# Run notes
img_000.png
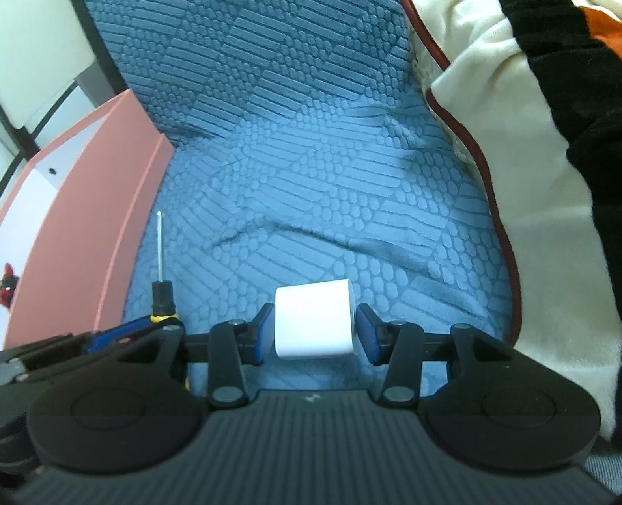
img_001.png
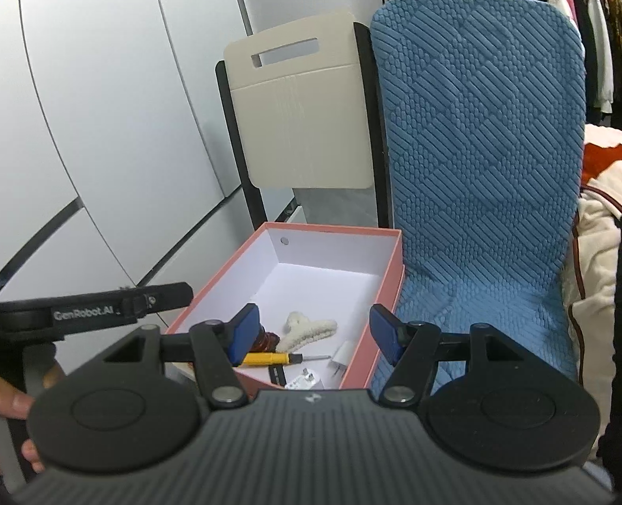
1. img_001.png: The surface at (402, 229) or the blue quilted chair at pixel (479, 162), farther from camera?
the surface at (402, 229)
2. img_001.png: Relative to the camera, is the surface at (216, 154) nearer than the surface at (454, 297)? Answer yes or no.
no
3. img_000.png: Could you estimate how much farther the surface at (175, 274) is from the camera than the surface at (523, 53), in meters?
approximately 0.158 m
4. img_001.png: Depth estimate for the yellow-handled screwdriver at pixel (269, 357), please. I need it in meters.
approximately 0.445 m
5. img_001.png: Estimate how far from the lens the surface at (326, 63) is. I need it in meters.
approximately 0.416 m
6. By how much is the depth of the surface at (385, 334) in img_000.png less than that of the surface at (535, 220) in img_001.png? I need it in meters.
0.291 m
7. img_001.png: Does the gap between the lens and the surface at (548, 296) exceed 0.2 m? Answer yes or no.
yes
